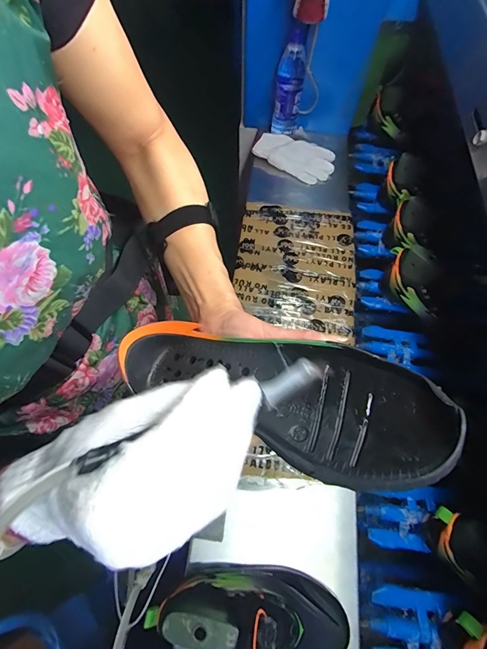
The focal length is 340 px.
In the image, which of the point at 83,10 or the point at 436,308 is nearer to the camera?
the point at 83,10

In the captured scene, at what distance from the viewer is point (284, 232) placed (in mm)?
730

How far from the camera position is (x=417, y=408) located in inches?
8.33

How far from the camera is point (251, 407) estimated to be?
0.678ft

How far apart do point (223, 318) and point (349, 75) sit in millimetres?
786

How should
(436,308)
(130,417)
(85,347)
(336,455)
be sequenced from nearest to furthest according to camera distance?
(130,417)
(336,455)
(85,347)
(436,308)

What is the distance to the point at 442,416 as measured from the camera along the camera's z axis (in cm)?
19.9

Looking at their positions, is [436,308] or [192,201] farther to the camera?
[436,308]

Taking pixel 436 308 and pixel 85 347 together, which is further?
pixel 436 308

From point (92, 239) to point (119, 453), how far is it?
0.15 m

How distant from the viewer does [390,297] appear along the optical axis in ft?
2.26

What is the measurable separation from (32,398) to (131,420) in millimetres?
171

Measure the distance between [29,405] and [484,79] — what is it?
0.60 meters

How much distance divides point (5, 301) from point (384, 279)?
2.236ft

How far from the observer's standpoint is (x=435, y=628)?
46.4cm

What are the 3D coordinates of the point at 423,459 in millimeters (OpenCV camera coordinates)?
(100, 75, 188)

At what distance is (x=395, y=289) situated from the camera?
0.65 m

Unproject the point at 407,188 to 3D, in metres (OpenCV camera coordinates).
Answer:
(0.360, -0.298, 0.739)

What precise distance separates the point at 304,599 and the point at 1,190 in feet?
1.69

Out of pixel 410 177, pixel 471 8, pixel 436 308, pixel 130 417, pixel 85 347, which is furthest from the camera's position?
pixel 410 177

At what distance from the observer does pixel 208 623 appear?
1.143 feet

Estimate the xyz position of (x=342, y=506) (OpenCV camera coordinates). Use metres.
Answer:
(0.149, 0.274, 0.507)

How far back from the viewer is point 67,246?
0.21m
